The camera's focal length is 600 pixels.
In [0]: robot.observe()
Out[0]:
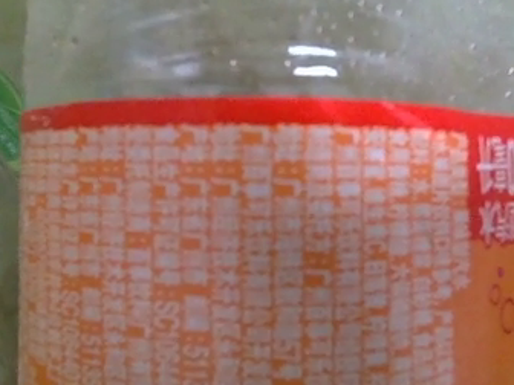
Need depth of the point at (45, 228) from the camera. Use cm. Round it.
6 centimeters

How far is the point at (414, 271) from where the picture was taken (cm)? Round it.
6 centimeters

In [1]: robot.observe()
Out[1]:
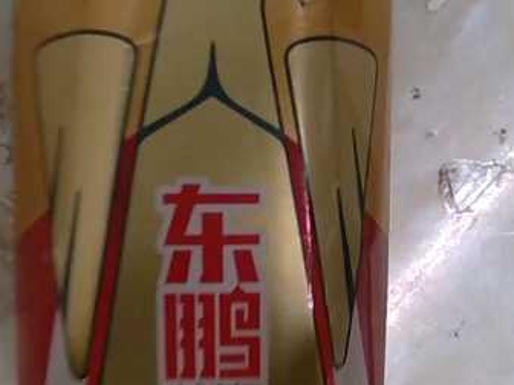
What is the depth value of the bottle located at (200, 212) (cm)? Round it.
8 centimeters

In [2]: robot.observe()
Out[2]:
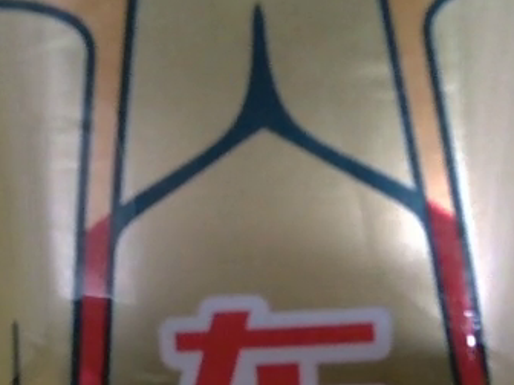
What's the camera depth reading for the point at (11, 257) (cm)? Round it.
6 centimeters

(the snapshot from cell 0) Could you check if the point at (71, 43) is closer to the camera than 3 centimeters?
No

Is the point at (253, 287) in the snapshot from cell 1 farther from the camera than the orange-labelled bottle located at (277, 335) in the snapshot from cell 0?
Yes

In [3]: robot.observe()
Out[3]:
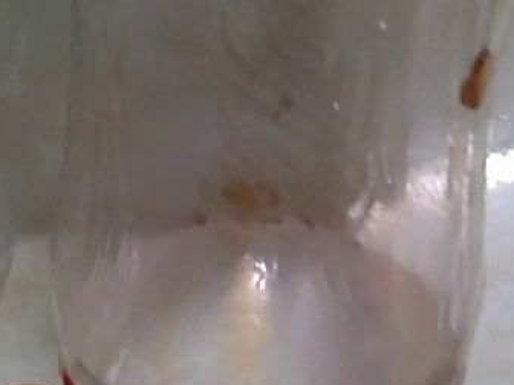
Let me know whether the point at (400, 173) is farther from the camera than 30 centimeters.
No

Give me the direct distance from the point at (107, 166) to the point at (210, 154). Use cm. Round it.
2 centimeters

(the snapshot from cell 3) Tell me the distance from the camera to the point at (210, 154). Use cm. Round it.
12 centimeters

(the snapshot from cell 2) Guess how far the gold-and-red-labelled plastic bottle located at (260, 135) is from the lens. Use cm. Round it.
6 centimeters

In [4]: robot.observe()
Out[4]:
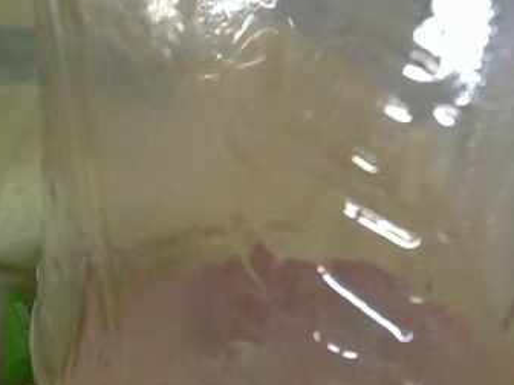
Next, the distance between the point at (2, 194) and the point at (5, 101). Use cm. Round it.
6 centimeters

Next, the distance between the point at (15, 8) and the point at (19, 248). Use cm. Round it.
14 centimeters

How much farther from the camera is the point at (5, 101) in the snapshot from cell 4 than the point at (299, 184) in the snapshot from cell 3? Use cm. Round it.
8 centimeters

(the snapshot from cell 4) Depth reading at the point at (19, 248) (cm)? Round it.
28 centimeters

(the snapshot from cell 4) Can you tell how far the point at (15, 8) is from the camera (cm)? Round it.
17 centimeters

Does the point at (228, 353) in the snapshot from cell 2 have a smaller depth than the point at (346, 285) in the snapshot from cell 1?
Yes

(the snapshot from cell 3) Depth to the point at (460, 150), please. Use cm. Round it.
12 centimeters

